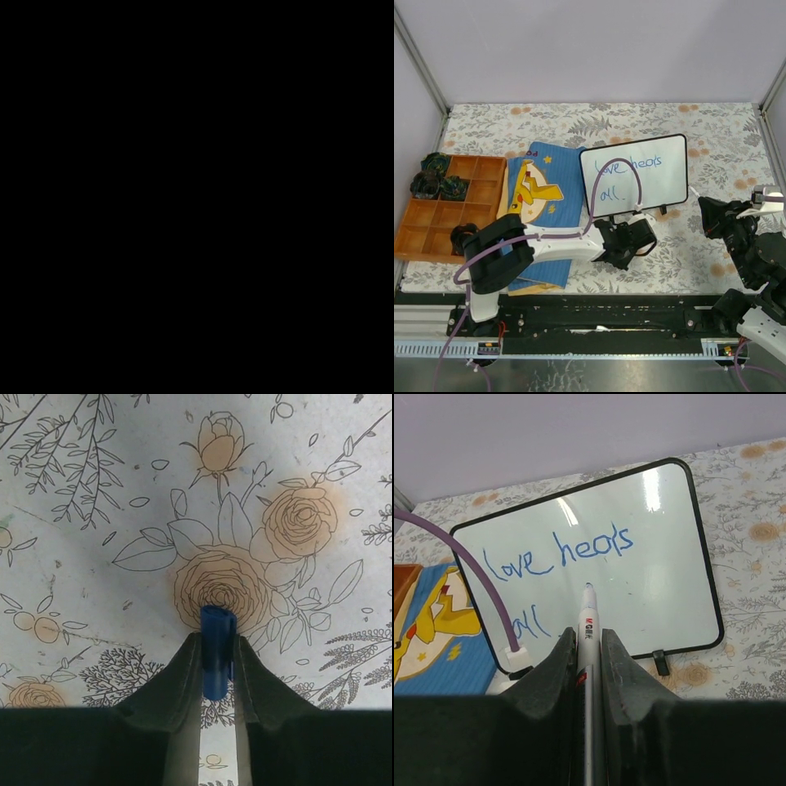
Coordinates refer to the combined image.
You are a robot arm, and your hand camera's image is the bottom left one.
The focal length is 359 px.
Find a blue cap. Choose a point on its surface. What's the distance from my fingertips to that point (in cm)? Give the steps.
Where the fingertips would meet: at (219, 642), depth ≈ 14.9 cm
Blue cap: at (218, 622), depth ≈ 13.8 cm
Forward = object depth - fingertip depth = 13.8 - 14.9 = -1.1 cm
Right of the fingertips ≈ -0.1 cm
Down from the fingertips ≈ -0.9 cm
Distance = sqrt(forward^2 + right^2 + down^2) = sqrt((-1.1)^2 + (-0.1)^2 + (-0.9)^2) = 1.4 cm
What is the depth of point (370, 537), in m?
0.134
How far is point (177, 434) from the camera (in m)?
0.121
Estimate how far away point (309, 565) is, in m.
0.139
